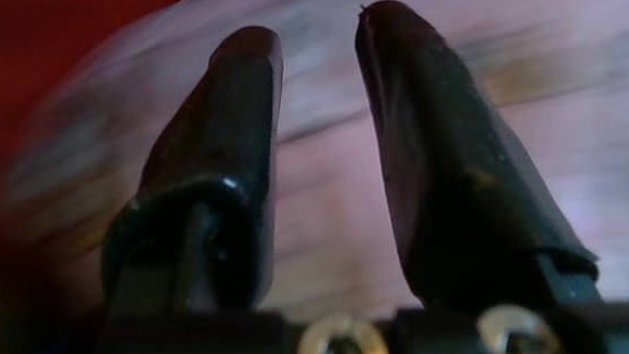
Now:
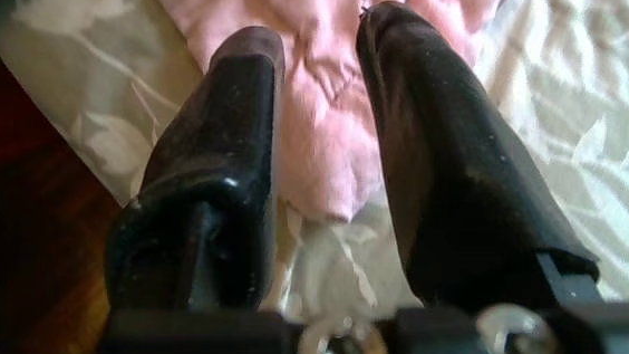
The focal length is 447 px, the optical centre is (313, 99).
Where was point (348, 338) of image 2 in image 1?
on the gripper
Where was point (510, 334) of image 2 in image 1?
on the gripper
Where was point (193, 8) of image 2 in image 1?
hidden
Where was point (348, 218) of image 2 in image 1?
out of view
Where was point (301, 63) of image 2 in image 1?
out of view
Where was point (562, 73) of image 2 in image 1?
out of view
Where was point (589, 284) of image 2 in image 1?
on the gripper
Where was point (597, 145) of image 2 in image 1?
out of view
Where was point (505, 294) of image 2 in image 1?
on the gripper
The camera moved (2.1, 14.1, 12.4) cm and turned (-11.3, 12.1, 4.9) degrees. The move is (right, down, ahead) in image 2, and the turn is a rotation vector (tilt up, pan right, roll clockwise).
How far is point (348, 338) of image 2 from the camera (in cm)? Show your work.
Match in image 1: it moves with the camera, so can't triangulate
Depth by eye ≈ 5.4 cm
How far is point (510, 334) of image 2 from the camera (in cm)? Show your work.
Match in image 1: it moves with the camera, so can't triangulate
Depth by eye ≈ 5.6 cm
